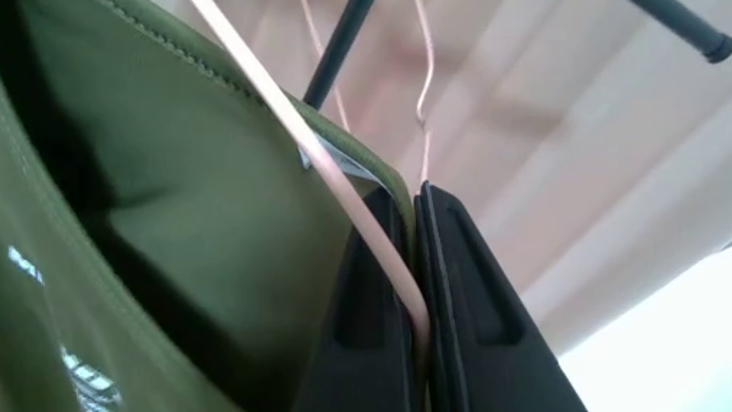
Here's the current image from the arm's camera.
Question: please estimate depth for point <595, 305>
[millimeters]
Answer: 954

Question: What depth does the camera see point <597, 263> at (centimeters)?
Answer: 90.0

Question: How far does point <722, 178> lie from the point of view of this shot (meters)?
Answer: 0.745

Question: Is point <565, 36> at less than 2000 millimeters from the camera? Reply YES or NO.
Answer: YES

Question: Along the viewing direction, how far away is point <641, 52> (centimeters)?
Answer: 67.8

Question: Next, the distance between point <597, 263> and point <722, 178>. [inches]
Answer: 10.1

